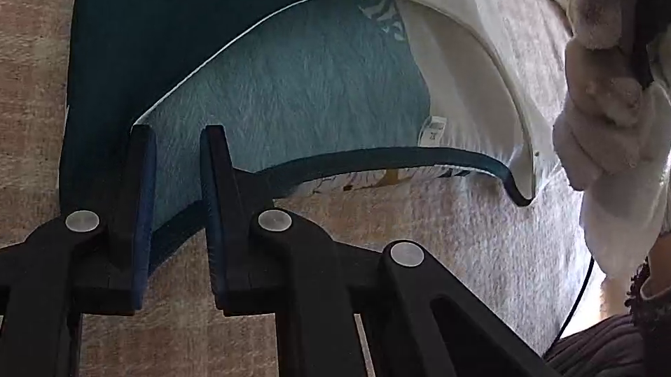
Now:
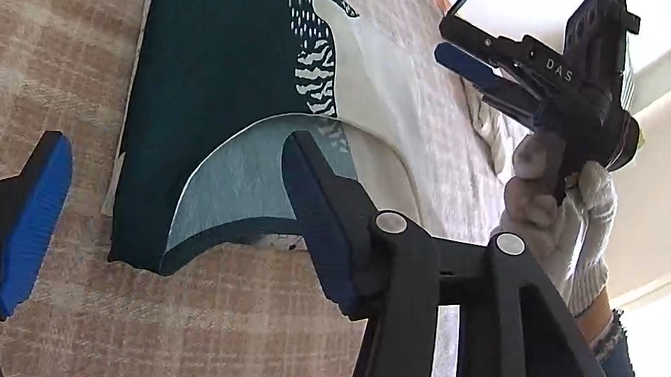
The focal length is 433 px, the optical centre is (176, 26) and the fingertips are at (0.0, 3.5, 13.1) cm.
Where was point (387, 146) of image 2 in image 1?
[455, 22]
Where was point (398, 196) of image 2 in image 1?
[477, 82]
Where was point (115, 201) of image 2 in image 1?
[62, 166]
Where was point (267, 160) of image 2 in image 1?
[287, 77]
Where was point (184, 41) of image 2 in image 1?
out of view
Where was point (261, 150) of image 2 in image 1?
[277, 63]
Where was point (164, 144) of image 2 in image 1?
[126, 72]
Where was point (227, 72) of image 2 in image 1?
out of view
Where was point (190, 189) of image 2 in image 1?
[170, 131]
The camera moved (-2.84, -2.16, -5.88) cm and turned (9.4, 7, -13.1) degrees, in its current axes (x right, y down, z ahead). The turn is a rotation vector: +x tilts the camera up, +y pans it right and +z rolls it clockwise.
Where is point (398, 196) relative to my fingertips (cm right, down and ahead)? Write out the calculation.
Match in image 1: (477, 82)
Lens distortion: too large to triangulate
Depth ≈ 23.7 cm
Right of the camera ≈ 14.3 cm
Down from the camera ≈ 11.0 cm
From the fingertips = (right, down, depth) − fingertips = (14.3, 11.0, 23.7) − (0.0, 3.5, 13.1) = (14.3, 7.5, 10.6) cm
If I closed now, would that point be between the fingertips? no
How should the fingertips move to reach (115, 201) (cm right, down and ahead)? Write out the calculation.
Match in image 1: (62, 166)
Lens distortion: small
Without the rotation = (62, 166) rotated by (-9.4, -7, 13.1) degrees = (-48, 218)
Shift in x = -48 − 115 = -163 px
Pixels from centre = -48 − 176 = -224 px
Depth = (focal length × move right − pixels from centre × move ahead) ÷ shift = (433 × (-2.84) − (-224) × (-5.88)) ÷ (-163) = (-1229.72 − 1317.12) ÷ (-163) = -2546.84 ÷ (-163) = 15.6 cm
Right of the camera ≈ -2.3 cm
Down from the camera ≈ 6.8 cm
From the fingertips = (right, down, depth) − fingertips = (-2.3, 6.8, 15.6) − (0.0, 3.5, 13.1) = (-2.3, 3.3, 2.5) cm
If I closed now, would that point be between the fingertips? no
